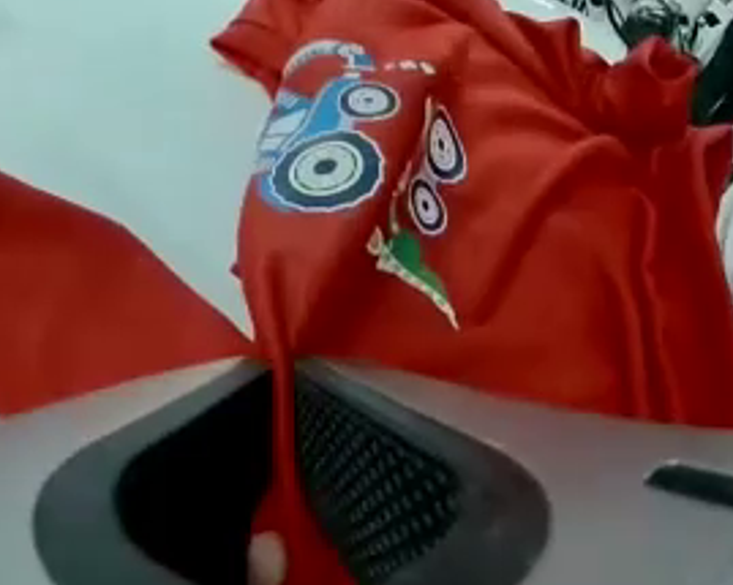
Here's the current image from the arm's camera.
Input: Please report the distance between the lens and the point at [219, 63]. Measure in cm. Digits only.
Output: 20.8
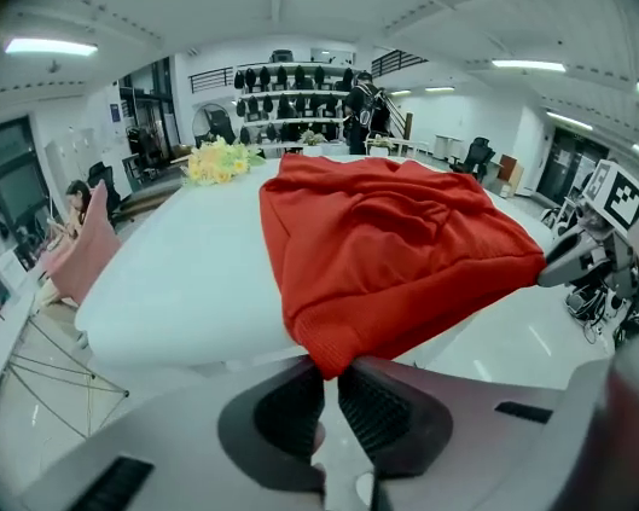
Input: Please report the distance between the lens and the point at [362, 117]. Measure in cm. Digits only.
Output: 155.1
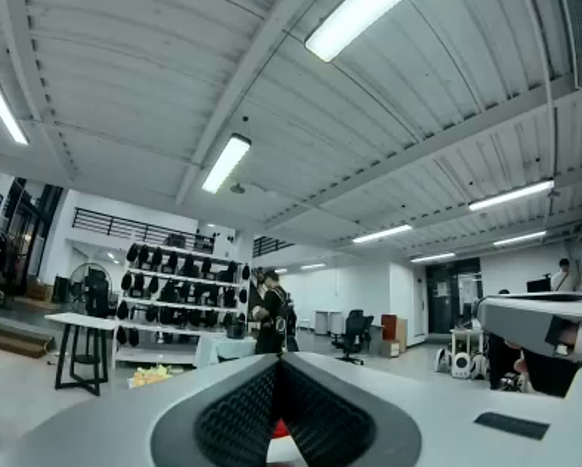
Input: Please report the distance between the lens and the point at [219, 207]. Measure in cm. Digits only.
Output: 417.9
